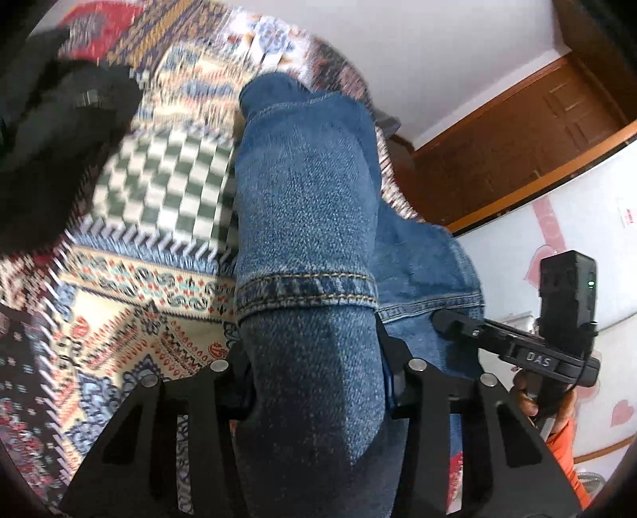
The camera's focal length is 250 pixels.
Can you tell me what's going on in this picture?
A black gripper reaches toward a piece of blue denim clothing over a colorful patchwork cover, while a hand at the right holds another black device.
What's the length of the vector from point (x=308, y=67) to the green-and-white checked panel at (x=167, y=183)?
Approximately 407 millimetres
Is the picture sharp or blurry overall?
Mostly sharp
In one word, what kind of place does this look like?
Bedroom
48 millimetres — is point (x=239, y=405) closer than that to the camera? True or false?
False
